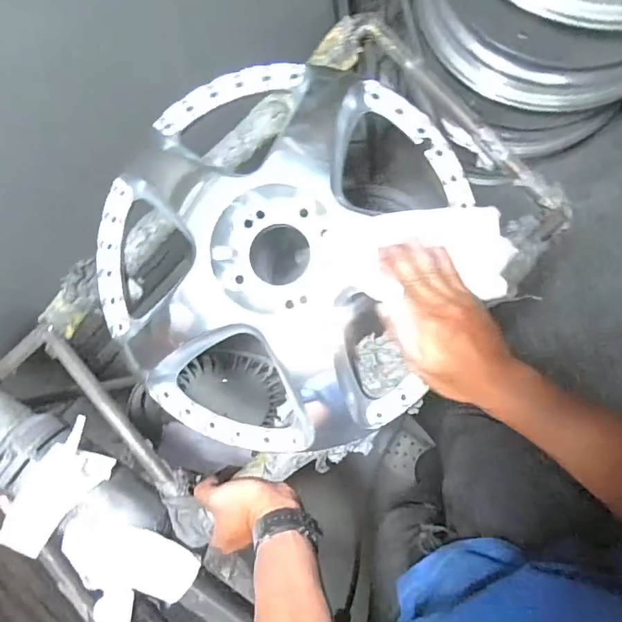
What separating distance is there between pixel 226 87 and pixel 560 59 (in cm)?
56.6

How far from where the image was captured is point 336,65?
0.55 meters

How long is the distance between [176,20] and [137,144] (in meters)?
0.21

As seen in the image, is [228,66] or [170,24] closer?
[170,24]

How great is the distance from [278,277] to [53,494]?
34.2 centimetres

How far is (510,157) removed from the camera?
52.2 cm

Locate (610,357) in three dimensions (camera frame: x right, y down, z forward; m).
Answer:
(0.737, 0.113, 1.144)

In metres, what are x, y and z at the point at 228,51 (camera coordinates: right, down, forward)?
(-0.144, -0.450, 0.806)

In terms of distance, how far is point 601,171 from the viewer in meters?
1.16

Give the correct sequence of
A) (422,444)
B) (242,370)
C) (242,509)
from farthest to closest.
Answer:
1. (422,444)
2. (242,370)
3. (242,509)

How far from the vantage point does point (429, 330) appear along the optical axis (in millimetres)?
414

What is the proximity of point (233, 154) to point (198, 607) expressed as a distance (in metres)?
0.52

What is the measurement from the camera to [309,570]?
1.420 feet

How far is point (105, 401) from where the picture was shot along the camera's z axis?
0.58m

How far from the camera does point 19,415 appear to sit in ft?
1.78

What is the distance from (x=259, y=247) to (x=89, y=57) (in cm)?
40.5

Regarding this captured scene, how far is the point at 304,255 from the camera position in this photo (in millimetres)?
529

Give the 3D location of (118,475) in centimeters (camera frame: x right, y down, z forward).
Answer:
(-22.8, 19.4, 54.9)

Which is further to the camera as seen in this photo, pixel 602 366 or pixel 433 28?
pixel 602 366

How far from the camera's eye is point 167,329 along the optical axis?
0.61 m

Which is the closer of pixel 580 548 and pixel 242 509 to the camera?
pixel 580 548

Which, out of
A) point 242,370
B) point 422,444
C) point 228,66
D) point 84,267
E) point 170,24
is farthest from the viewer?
point 422,444

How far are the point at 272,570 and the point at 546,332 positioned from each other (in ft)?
3.24
